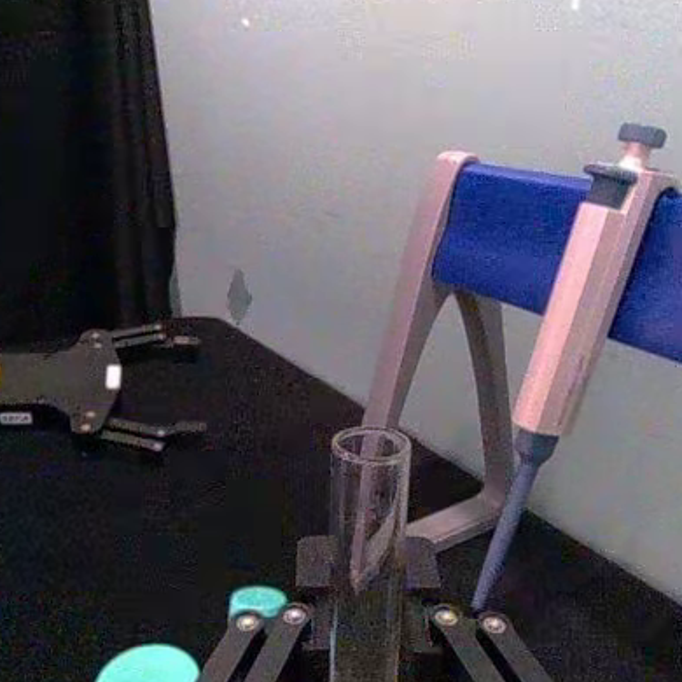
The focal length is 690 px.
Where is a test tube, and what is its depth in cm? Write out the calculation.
Pixel: (369, 558)
Opposite edges: (332, 561), (403, 562)
Span in pixels = √((403 - 332)² + (562 - 561)²) = 71 px
Physical span ≈ 1.5 cm
Distance = focal length × physical span / span in pixels = 690 × 1.5 / 71 = 14.6 cm
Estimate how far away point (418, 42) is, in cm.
54.2
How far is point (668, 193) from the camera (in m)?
0.29
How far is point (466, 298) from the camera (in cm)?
43.7
